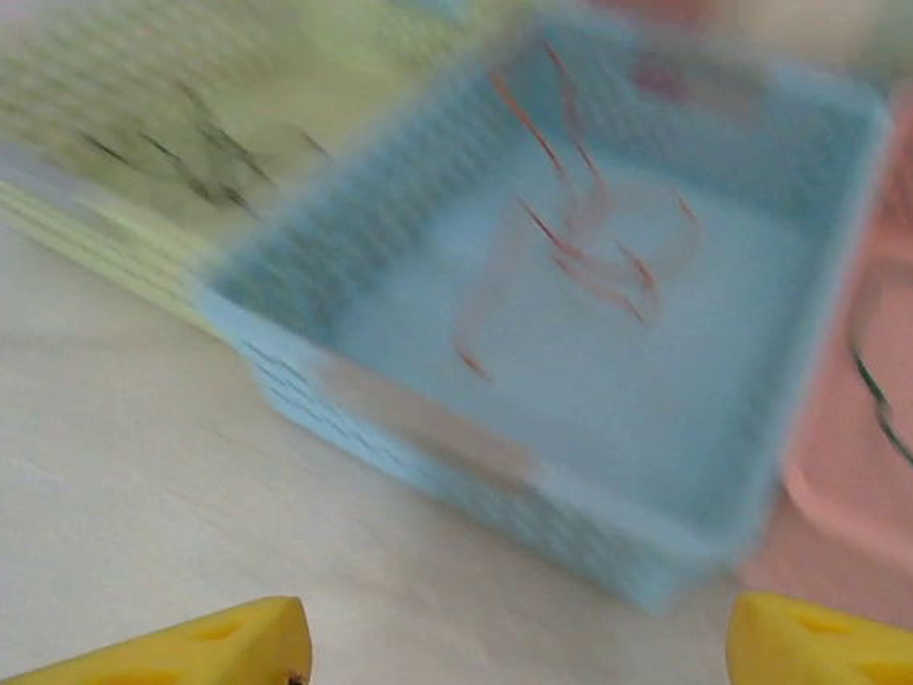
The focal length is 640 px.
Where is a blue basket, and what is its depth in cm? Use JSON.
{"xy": [618, 448], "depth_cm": 28.7}
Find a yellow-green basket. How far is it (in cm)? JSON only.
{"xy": [92, 68], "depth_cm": 36.3}
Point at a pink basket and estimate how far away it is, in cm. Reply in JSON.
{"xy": [862, 542], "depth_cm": 18.3}
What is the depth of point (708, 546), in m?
0.18
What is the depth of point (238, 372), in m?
0.31
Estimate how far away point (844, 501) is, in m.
0.28
